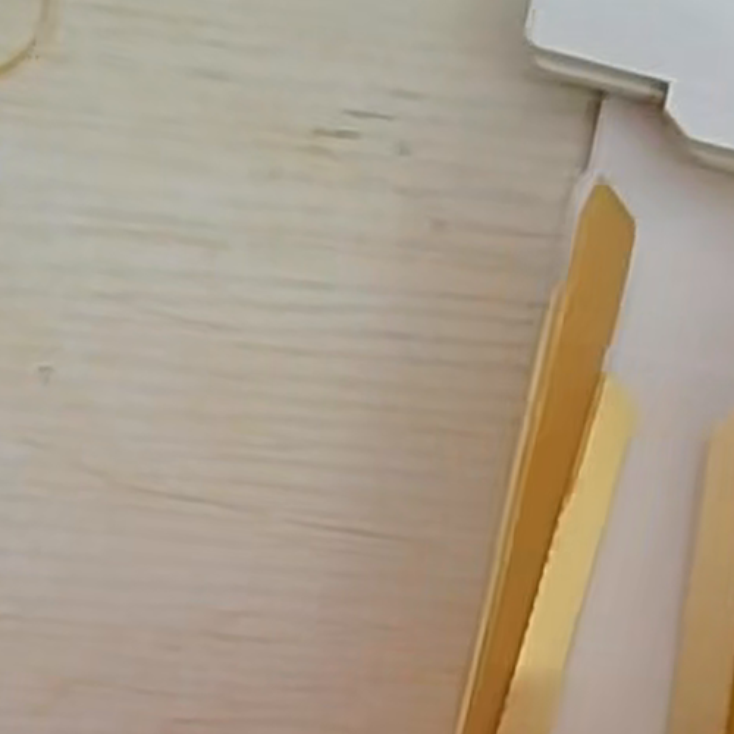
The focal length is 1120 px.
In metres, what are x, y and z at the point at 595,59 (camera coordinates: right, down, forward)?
(0.042, -0.056, 0.221)

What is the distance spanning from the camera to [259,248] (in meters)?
0.228

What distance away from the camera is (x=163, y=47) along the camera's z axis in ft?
0.776

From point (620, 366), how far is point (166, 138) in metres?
0.100

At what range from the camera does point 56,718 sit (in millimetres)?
205

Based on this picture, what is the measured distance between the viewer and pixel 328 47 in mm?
237

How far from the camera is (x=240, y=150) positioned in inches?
9.12

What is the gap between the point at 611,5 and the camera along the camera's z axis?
22.4cm

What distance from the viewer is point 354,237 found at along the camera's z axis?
228mm

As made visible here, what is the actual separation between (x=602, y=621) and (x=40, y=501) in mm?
112

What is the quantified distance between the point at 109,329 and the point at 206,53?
0.059 meters

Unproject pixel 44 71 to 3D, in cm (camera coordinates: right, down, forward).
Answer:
(-6.5, -5.8, 23.5)

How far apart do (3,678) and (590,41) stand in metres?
0.164

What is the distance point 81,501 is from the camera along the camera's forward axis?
21.7 cm

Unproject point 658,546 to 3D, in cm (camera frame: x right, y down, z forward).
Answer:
(5.5, 3.4, 21.1)

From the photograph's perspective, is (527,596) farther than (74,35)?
No

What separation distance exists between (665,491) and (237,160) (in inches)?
4.18

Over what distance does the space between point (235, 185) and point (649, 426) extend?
0.308ft

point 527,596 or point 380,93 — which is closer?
point 527,596

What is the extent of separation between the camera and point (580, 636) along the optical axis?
0.208m
